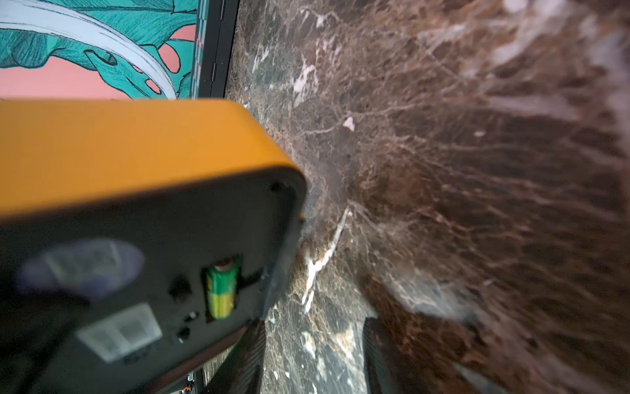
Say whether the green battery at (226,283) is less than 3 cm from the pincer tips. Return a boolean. False
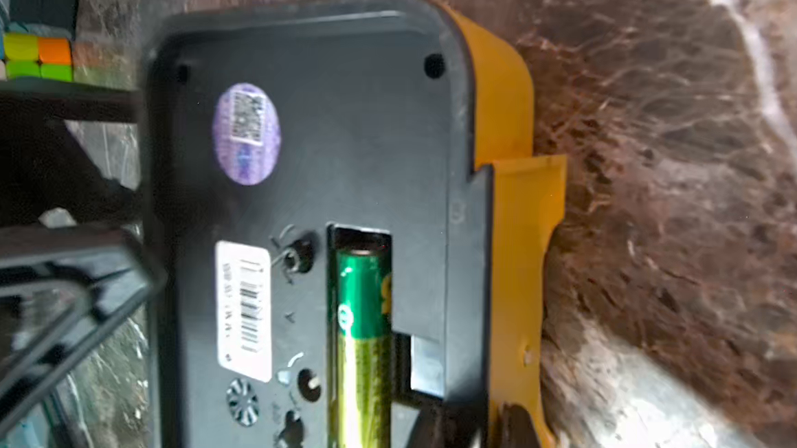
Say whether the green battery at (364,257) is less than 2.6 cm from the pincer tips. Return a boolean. False
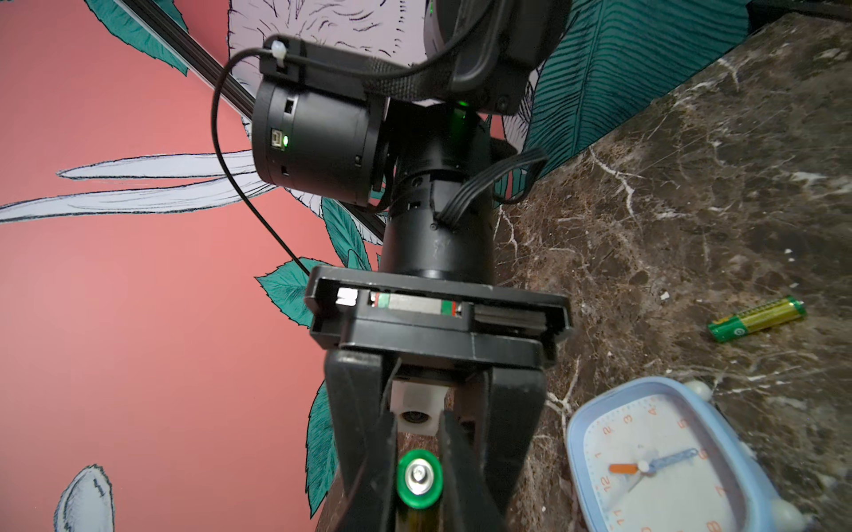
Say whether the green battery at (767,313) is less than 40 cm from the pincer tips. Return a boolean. True
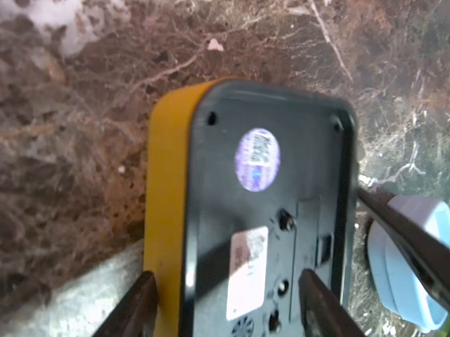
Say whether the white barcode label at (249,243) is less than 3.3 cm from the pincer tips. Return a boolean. True
